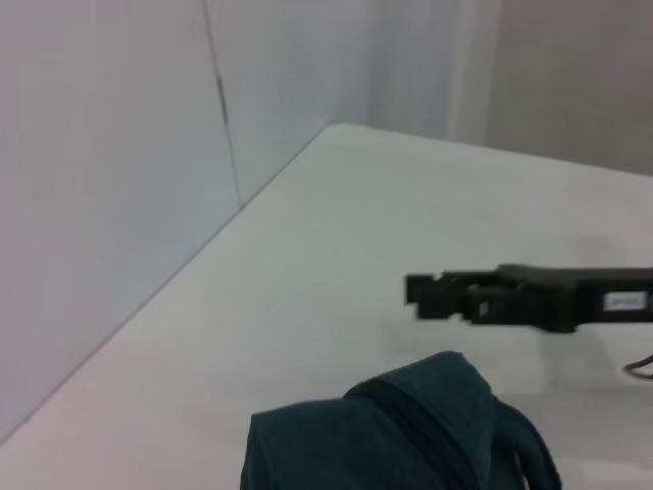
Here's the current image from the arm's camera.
> Is the spot at pixel (x=537, y=387) in front of the spot at pixel (x=319, y=207), as seen from the camera?
yes
> Is the spot at pixel (x=34, y=61) in front of the spot at pixel (x=339, y=69), as seen from the camera?
yes
> Is the spot at pixel (x=151, y=466) in front of the spot at pixel (x=275, y=57), as seen from the camera?
yes
> Along the viewing direction, how far away is the spot at pixel (x=333, y=233)?
0.599 metres
